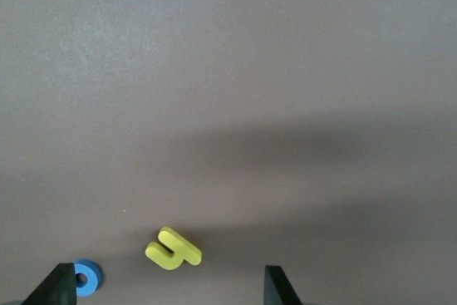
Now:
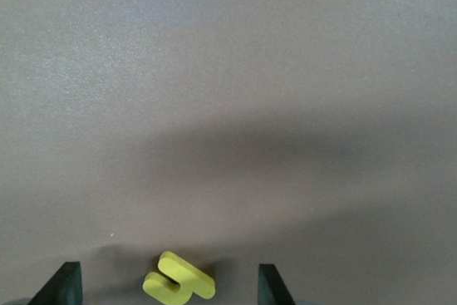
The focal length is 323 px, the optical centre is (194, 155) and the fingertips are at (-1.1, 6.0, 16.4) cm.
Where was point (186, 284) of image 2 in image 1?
[179, 253]
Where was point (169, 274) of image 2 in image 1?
[166, 244]
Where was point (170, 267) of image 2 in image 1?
[168, 238]
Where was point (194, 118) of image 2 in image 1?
[197, 124]
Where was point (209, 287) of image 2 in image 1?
[197, 256]
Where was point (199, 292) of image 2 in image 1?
[188, 260]
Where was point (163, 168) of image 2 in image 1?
[168, 162]
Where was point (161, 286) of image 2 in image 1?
[159, 253]
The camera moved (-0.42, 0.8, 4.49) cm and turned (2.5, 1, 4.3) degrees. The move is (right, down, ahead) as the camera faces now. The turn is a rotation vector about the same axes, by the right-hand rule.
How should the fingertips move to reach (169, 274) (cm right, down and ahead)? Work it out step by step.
In image 1: (166, 244)
Lens distortion: small, but the point shifts too little to triangulate reliably
Depth by eye ≈ 16.4 cm
Right of the camera = (x − centre x) × depth ÷ focal length = (169 − 194) × 16.4 ÷ 323 = -1.3 cm
Down from the camera = (y − centre y) × depth ÷ focal length = (274 − 155) × 16.4 ÷ 323 = 6.0 cm
Offset = (right, down, depth) − fingertips = (-1.3, 6.0, 16.4) − (-1.1, 6.0, 16.4) = (-0.2, 0.0, 0.0) cm
Would the fingertips close on that exact spot? yes
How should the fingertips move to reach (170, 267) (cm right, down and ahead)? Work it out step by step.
In image 1: (168, 238)
Lens distortion: small
With the camera's turn undone = (168, 238) rotated by (-2.5, -1, -4.3) degrees = (169, 255)
Shift in y = 255 − 267 = -12 px
Pixels from centre = 255 − 155 = 100 px
Depth = (focal length × move down − pixels from centre × move ahead) ÷ shift = (323 × 0.8 − 100 × 4.49) ÷ (-12) = (258.4 − 449) ÷ (-12) = -190.6 ÷ (-12) = 15.9 cm
Right of the camera = (x − centre x) × depth ÷ focal length = (170 − 194) × 15.9 ÷ 323 = -1.2 cm
Down from the camera = (y − centre y) × depth ÷ focal length = (267 − 155) × 15.9 ÷ 323 = 5.5 cm
Offset = (right, down, depth) − fingertips = (-1.2, 5.5, 15.9) − (-1.1, 6.0, 16.4) = (-0.1, -0.5, -0.5) cm
Would the fingertips close on that exact spot? yes
